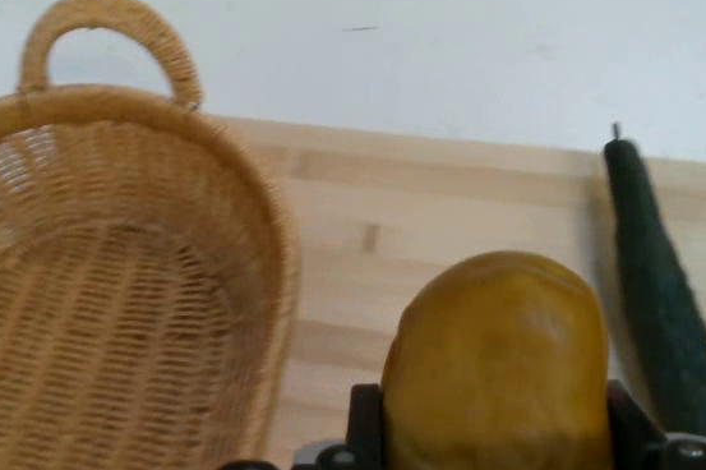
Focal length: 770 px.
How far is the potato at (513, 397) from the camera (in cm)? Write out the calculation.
Real span ≈ 4.7 cm
Edge pixels: (383, 403), (606, 393)
Span in pixels = sqrt((606 - 383)^2 + (403 - 393)^2) = 223 px
Depth = focal length * real span / span in pixels = 770 * 4.7 / 223 = 16.2 cm
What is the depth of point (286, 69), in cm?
53.1
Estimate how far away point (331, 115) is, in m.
0.506
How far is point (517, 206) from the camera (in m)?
0.453
